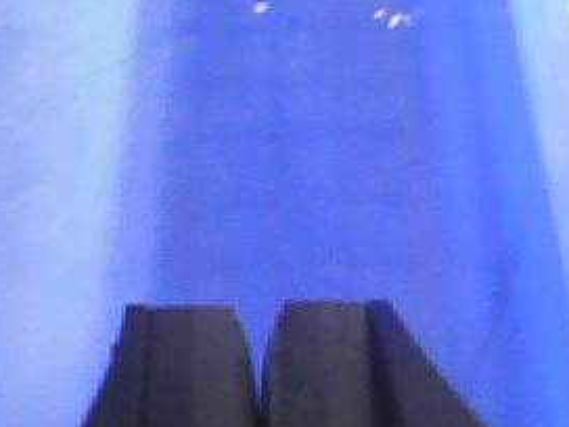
What depth would a depth sensor at the camera report for the surface at (x=425, y=21)? Answer in inches. Roughly is fine. Answer in a sentence.
=> The camera sees the surface at (x=425, y=21) at a depth of 18 in.
Guess how far the surface at (x=193, y=174) is from the lens. Answer in inches. Roughly is fine. Answer in a sentence.
=> The depth of the surface at (x=193, y=174) is 17 in.
Looking from the camera, how much further away is the surface at (x=74, y=13) than the surface at (x=551, y=132)? Answer in inches. Roughly is fine. Answer in a sentence.
=> Depth-wise, the surface at (x=74, y=13) exceeds the surface at (x=551, y=132) by 10 in.
the depth at the surface at (x=268, y=151)? Answer in inches. Roughly is fine. Answer in a sentence.
=> From where the picture was taken, the surface at (x=268, y=151) is about 17 in away.
